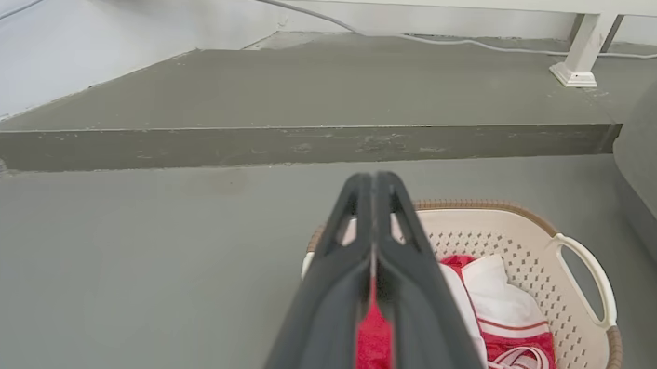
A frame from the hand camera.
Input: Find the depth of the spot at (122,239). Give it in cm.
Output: 62.6 cm
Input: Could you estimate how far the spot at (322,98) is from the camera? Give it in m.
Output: 0.766 m
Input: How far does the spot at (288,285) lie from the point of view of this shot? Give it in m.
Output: 0.590 m
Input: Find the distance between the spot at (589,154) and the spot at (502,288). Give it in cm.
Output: 42.3 cm
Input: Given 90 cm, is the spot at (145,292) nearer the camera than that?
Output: yes
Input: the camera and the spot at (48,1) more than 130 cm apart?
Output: no
